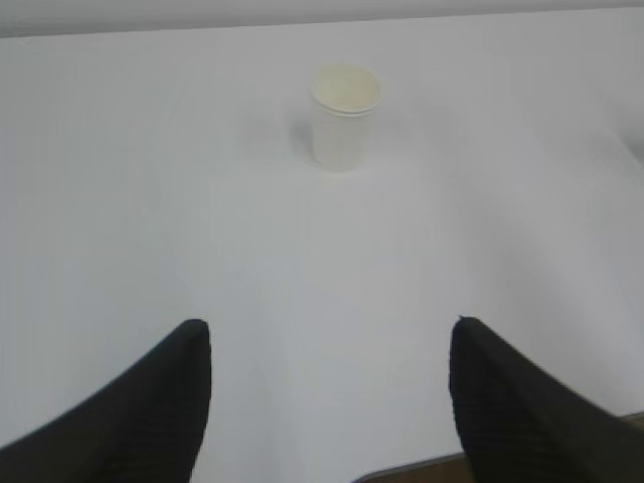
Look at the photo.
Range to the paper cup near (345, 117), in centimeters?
43.3
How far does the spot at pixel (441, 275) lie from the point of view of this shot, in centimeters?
43.0
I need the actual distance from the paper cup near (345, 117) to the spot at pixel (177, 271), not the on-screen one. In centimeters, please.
19.5
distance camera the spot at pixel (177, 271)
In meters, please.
0.415
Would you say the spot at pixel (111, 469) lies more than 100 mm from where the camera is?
no
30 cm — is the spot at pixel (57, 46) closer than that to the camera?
no
